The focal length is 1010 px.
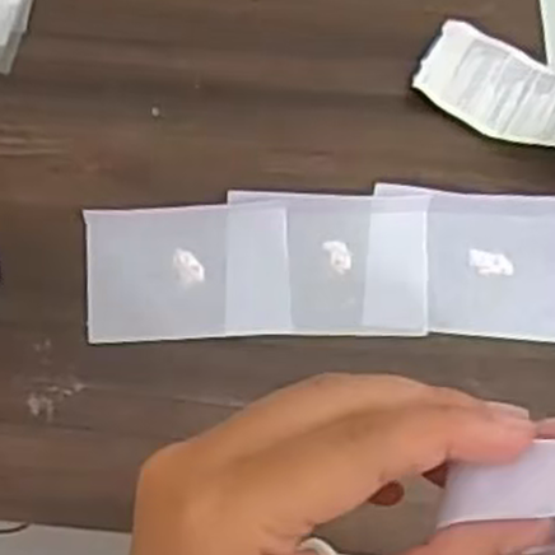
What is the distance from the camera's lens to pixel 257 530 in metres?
0.199

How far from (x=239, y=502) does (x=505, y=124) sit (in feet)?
1.407

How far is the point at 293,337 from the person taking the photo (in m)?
0.553

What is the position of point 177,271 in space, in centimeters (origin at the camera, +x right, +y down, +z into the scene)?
(-5.5, -0.3, 55.7)

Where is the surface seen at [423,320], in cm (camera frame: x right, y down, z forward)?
(7.9, 2.4, 55.7)

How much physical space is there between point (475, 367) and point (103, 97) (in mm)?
258

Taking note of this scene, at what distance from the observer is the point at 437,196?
569mm

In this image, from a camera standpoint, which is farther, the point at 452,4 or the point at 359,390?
the point at 452,4

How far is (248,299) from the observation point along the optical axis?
55.7cm

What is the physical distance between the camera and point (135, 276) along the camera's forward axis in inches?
21.82

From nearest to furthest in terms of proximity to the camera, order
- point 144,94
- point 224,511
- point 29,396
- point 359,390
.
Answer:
point 224,511, point 359,390, point 29,396, point 144,94

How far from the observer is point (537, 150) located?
22.86 inches

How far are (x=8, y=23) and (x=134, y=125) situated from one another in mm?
95

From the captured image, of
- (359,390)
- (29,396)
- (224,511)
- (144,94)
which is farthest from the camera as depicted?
(144,94)

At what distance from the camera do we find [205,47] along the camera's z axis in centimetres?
60.3

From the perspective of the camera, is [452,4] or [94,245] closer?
[94,245]

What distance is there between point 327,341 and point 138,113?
0.556 feet

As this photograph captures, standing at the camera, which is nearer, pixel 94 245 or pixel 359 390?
pixel 359 390

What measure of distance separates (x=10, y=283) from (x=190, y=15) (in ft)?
0.620

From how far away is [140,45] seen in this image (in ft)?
1.976

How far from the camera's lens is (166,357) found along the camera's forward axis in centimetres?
54.8

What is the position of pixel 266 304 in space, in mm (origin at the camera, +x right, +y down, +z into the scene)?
(-6, 15, 557)

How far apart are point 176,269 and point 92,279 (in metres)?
0.046
